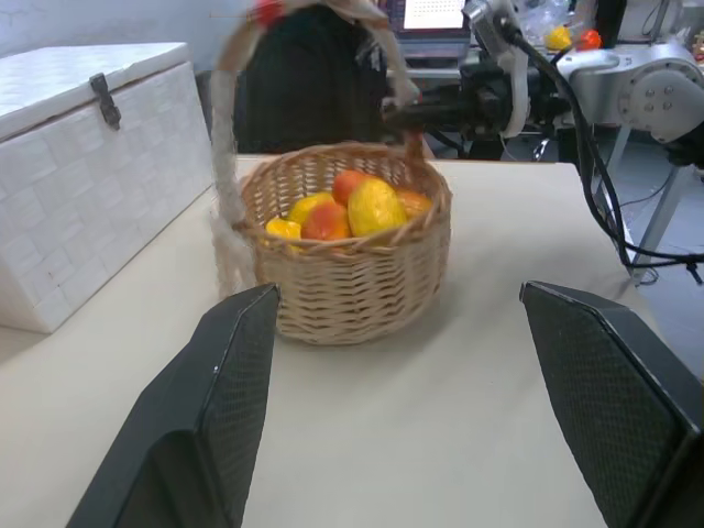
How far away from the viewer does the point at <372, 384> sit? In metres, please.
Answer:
Roughly 0.332 metres from the viewpoint.
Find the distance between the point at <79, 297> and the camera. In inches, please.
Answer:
It's about 17.5 inches away.
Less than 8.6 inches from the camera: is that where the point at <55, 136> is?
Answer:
No.
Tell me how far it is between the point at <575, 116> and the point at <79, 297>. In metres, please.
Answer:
Around 0.488 metres.
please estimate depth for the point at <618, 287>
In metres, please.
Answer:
Maybe 0.408 metres.
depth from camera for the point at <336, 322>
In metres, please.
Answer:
Its depth is about 0.337 metres.
